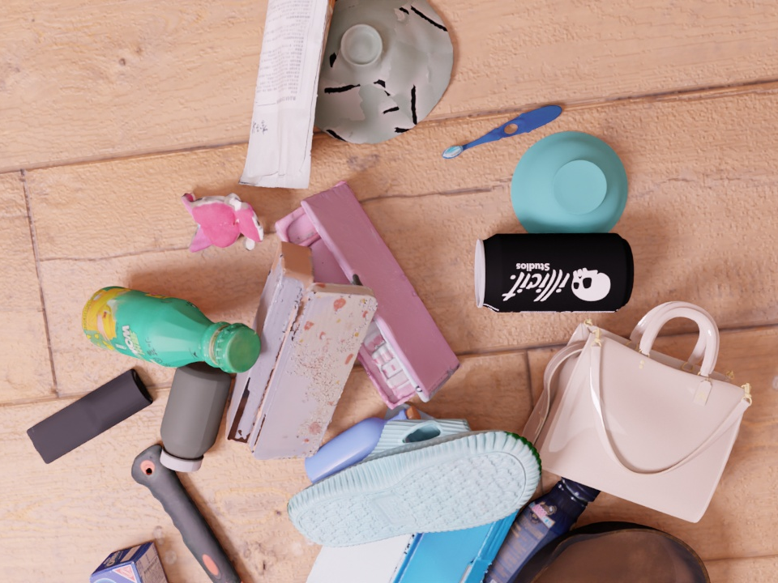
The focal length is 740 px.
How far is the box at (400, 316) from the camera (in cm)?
74.5
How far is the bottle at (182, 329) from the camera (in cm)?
72.5
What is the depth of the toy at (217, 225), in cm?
77.6
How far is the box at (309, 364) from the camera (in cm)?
73.5
